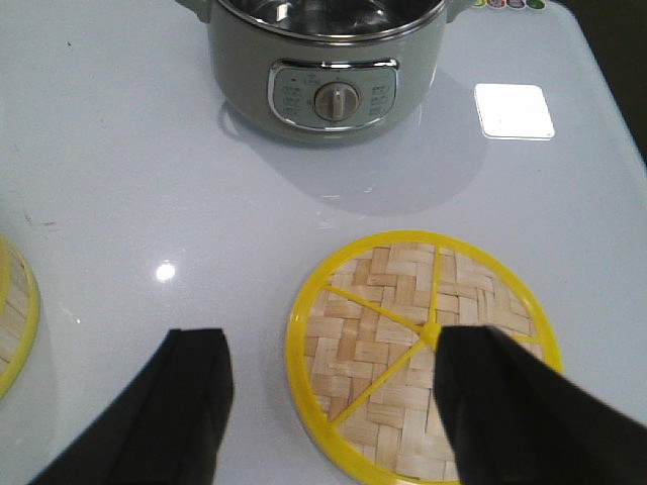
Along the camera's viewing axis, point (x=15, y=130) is 531 millimeters out.
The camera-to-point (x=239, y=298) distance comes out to 439 millimeters.
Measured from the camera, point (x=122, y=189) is 497 millimeters away.
